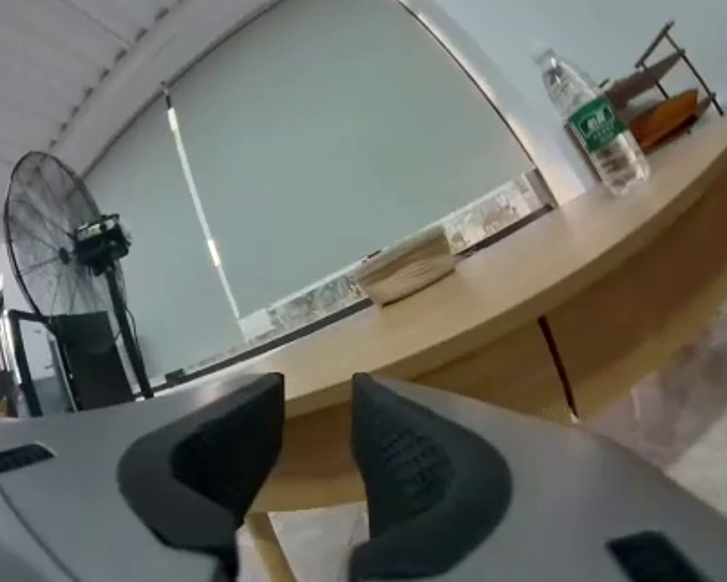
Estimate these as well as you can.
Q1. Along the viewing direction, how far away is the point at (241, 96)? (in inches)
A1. 56.6 inches

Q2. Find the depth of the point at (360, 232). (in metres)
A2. 1.419 metres

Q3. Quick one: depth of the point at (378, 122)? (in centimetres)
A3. 134.3 centimetres

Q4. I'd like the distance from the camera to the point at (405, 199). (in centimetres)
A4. 136.9 centimetres

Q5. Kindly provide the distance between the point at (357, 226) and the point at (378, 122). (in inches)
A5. 24.2 inches

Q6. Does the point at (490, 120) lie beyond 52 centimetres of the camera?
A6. yes

